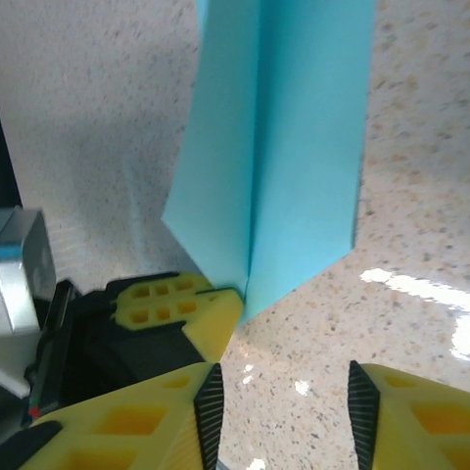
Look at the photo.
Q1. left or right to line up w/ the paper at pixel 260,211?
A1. left

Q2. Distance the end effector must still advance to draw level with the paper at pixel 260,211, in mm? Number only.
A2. 107

